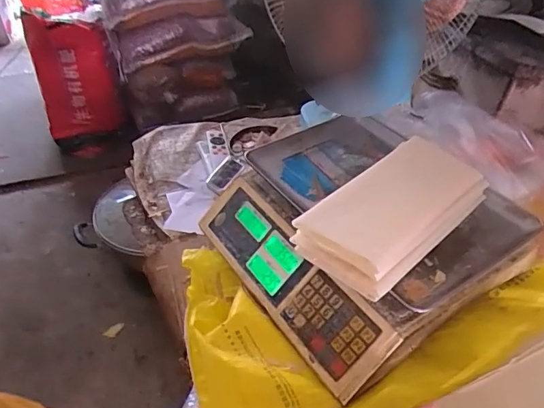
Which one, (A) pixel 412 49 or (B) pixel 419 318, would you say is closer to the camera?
(B) pixel 419 318

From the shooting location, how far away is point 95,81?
5.168 feet

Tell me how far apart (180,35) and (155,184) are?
0.916m

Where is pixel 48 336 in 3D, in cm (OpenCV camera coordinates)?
(-56.1, 33.2, 113.2)

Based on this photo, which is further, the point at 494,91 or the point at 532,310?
the point at 494,91

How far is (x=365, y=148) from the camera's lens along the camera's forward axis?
686 millimetres

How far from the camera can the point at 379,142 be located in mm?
694

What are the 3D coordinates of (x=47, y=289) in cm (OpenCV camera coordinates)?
(-61.6, 23.4, 124.0)

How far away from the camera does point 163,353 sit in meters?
1.081

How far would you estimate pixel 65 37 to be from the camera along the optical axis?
1.480 metres

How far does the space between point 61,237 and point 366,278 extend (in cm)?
124.3

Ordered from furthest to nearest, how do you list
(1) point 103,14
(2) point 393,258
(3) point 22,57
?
(3) point 22,57, (1) point 103,14, (2) point 393,258

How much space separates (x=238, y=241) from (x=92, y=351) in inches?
26.92

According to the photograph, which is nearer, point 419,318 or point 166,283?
point 419,318

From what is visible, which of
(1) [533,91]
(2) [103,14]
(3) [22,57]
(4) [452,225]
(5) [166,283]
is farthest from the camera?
(3) [22,57]

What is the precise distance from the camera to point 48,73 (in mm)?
1501

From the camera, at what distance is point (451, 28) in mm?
892

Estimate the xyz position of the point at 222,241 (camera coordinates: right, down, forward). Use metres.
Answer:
(-0.070, 0.053, 0.645)

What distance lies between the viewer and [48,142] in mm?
1916

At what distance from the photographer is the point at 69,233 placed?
146.5 centimetres

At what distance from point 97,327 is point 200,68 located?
100.0 cm

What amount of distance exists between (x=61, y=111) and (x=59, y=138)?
4.38 inches

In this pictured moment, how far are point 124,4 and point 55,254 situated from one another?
32.11 inches
